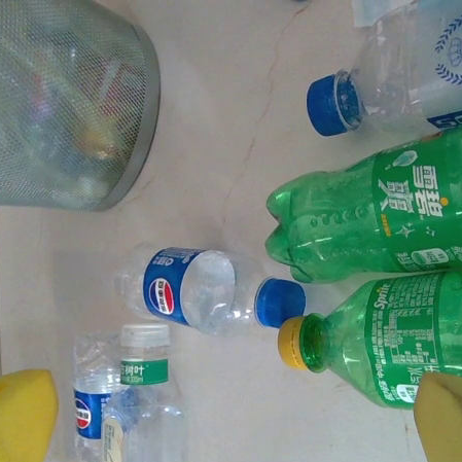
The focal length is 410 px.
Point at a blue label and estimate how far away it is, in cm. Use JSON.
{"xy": [167, 268], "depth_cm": 28.6}
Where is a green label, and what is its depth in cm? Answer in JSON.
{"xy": [402, 340], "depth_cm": 16.5}
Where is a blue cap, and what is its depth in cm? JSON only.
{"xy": [281, 297], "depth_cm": 23.9}
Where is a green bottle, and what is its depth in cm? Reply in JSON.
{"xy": [460, 198], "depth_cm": 15.4}
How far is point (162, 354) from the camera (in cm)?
33.6
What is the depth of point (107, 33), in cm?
36.0
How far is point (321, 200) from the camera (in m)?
0.200
